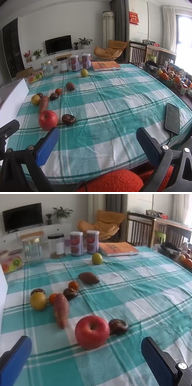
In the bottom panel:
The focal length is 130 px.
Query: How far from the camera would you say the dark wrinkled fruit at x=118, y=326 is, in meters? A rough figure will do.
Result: Depth: 0.28 m.
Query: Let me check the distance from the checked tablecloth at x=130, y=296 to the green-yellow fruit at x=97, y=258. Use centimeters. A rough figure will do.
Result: Around 24 cm, point to point.
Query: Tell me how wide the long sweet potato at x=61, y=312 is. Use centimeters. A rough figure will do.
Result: Around 4 cm across.
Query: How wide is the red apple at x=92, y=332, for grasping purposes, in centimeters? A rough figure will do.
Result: It's about 7 cm across.
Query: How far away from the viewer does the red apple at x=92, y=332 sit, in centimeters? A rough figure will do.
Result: 24 cm from the camera.
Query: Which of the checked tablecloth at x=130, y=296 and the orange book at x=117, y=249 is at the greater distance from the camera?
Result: The orange book, by depth.
